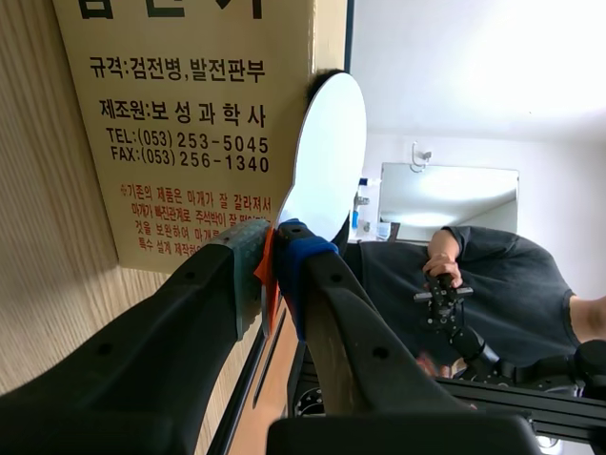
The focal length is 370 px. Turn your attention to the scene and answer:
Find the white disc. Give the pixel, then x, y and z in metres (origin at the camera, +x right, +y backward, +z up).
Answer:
[327,150], at (0.010, -0.150, 0.031)

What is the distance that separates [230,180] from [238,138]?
19 millimetres

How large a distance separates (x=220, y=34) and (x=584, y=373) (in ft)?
3.344

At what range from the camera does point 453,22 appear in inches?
61.84

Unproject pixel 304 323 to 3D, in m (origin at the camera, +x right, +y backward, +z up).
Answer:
(0.000, -0.092, -0.024)

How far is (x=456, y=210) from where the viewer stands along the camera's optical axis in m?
2.922

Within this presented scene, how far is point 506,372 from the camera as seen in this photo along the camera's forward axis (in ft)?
2.913

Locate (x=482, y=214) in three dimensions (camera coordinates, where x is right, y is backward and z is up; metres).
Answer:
(1.413, -2.898, 0.105)

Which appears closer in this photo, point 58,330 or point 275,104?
point 275,104

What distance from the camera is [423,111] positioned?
240.8 cm

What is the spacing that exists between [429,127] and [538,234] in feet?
3.469

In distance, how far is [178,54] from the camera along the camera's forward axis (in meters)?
0.137

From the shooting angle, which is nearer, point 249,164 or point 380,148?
point 249,164

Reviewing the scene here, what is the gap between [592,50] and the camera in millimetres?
1620

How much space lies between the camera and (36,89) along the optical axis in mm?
140

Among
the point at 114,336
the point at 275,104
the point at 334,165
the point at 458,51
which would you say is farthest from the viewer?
the point at 458,51

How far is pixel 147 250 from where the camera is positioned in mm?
185

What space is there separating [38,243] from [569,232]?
9.899ft
